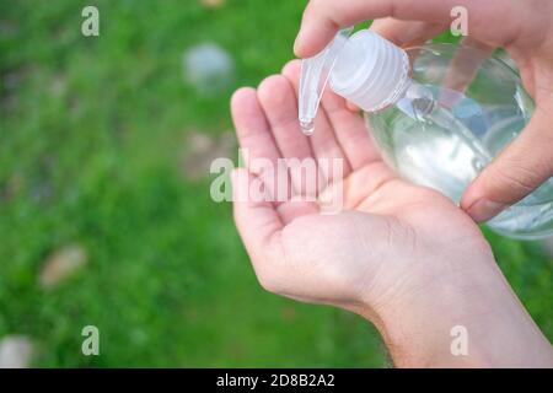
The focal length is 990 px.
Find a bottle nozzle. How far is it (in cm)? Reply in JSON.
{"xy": [317, 80], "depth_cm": 41.1}
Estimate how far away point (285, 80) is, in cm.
50.1
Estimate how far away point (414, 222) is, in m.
0.434
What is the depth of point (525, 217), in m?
0.496
